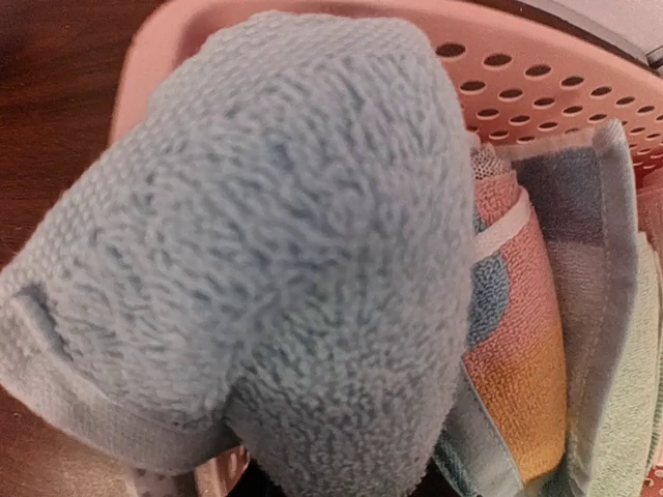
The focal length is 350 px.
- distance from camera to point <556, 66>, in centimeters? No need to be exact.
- 8 cm
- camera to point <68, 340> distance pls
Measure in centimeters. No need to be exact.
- 5 cm
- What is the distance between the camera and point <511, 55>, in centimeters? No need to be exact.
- 8 cm
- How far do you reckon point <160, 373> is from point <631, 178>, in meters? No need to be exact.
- 0.14 m
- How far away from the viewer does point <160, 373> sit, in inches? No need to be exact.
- 2 in
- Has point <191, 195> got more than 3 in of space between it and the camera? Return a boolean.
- false
